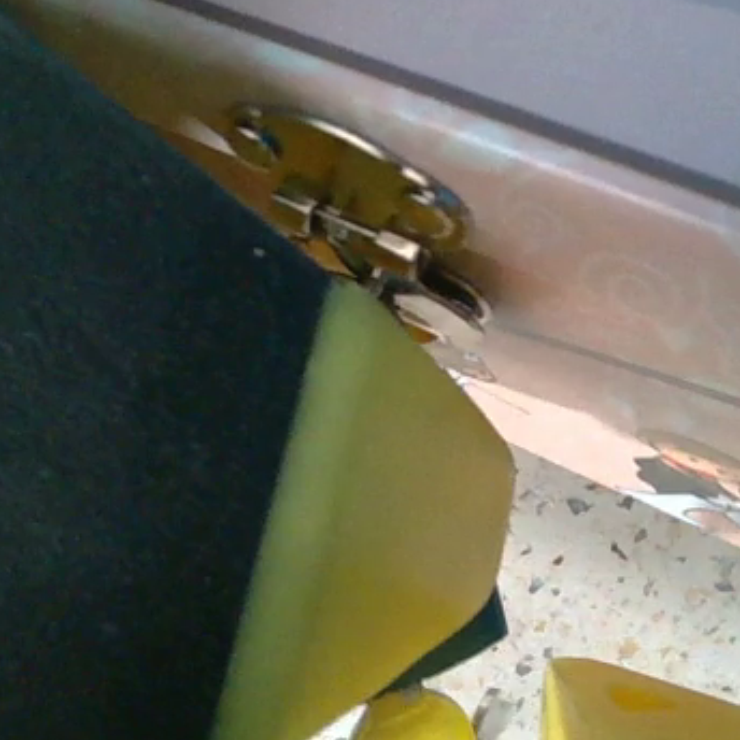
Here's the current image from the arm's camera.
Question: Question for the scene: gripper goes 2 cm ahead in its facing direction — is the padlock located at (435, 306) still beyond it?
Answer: No

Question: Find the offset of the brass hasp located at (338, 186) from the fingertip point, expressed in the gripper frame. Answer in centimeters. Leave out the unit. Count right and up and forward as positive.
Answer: (-1, +6, +0)

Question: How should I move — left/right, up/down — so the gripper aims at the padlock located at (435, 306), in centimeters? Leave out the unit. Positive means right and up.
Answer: (+0, +4)

